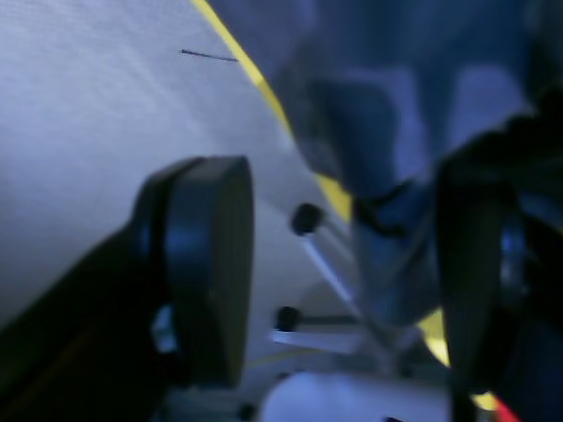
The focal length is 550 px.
Point column 187, row 315 is farther from the camera than point column 22, row 404 by 0.03 m.
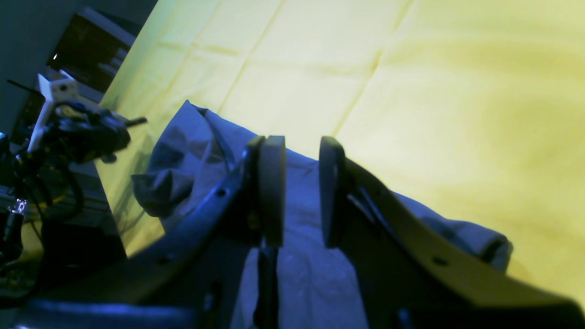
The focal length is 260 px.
Point column 164, row 181 is farther from the camera than point column 468, row 296 by 0.31 m.
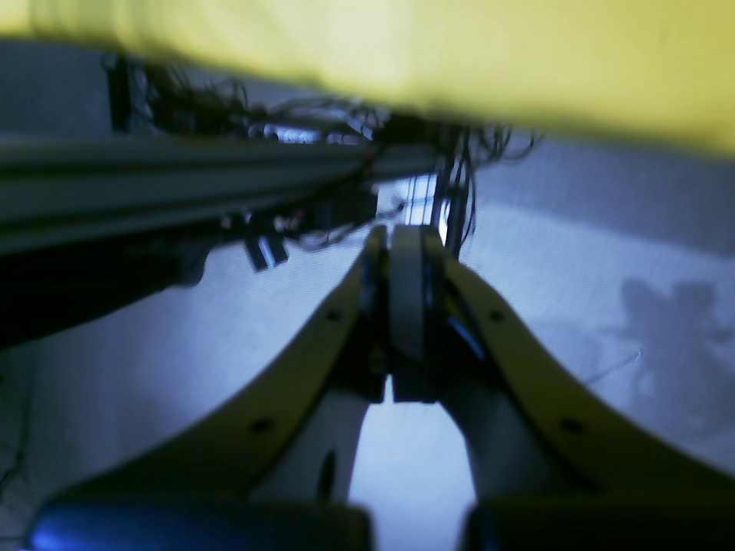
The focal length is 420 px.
Point column 620, row 226 is farther from the camera than point column 132, row 50 by 0.46 m.
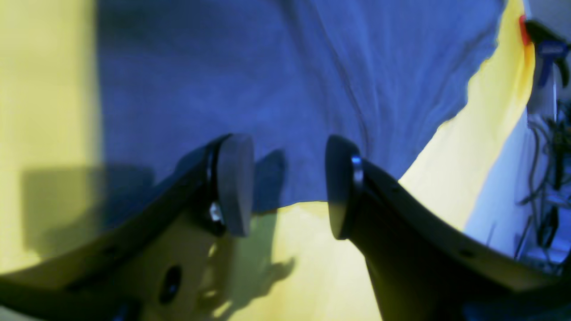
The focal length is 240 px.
Point column 522, row 108 is farther from the camera than point column 32, row 195 by 0.41 m.
